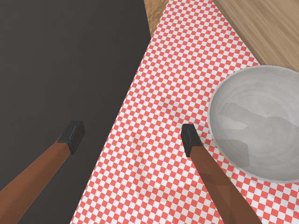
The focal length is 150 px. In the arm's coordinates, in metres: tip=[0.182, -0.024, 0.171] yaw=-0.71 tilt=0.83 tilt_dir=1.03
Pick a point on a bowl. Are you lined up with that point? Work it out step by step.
Bowl: pixel (258, 122)
Spot straight below the gripper: (150, 136)
Offset right in the picture ≈ 0.168 m
Offset up in the picture ≈ 0.023 m
Picture right, in the arm's axes = (cos(yaw), sin(yaw)) = (cos(-0.71), sin(-0.71)) = (0.758, -0.652)
Picture up, in the arm's axes = (-sin(yaw), cos(yaw)) = (0.652, 0.758)
Move = offset right · picture right + offset up · picture up = 0.168 · (0.758, -0.652) + 0.023 · (0.652, 0.758) = (0.142, -0.092) m
Goal = tip + move = (0.182, -0.024) + (0.142, -0.092) = (0.324, -0.116) m
Length of the move = √(0.142² + (-0.092)²) = 0.169 m
Lined up (within 0.02 m)? 0.169 ≥ 0.02, so no
